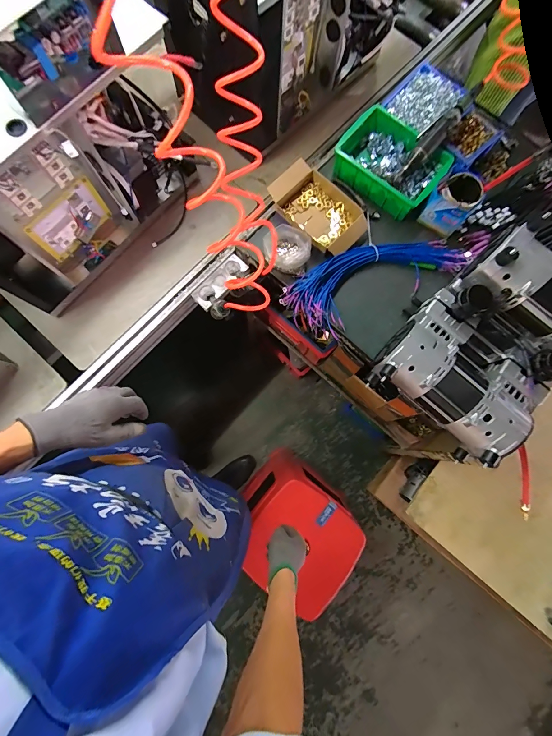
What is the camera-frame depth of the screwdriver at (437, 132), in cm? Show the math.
Opposite edges: (483, 83), (391, 183)
Physical size across the view ~ 32.3 cm
Apparent size = sqrt((483 - 391)**2 + (183 - 83)**2) = 136 px
Focal length ~ 320 px
Depth = focal length * physical size / apparent size = 320 * 32.3 / 136 = 76.0 cm
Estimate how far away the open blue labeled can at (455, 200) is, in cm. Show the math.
Opposite edges: (475, 174), (429, 229)
Physical size across the view ~ 17.2 cm
Apparent size = sqrt((475 - 429)**2 + (229 - 174)**2) = 72 px
Depth = focal length * physical size / apparent size = 320 * 17.2 / 72 = 76.4 cm
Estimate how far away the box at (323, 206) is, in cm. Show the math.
Opposite edges: (280, 175), (355, 243)
Physical size across the view ~ 25.7 cm
Apparent size = sqrt((355 - 280)**2 + (243 - 175)**2) = 101 px
Depth = focal length * physical size / apparent size = 320 * 25.7 / 101 = 81.4 cm
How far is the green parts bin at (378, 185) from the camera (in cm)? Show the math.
Opposite edges: (344, 133), (431, 192)
Physical size across the view ~ 27.4 cm
Apparent size = sqrt((431 - 344)**2 + (192 - 133)**2) = 105 px
Depth = focal length * physical size / apparent size = 320 * 27.4 / 105 = 83.5 cm
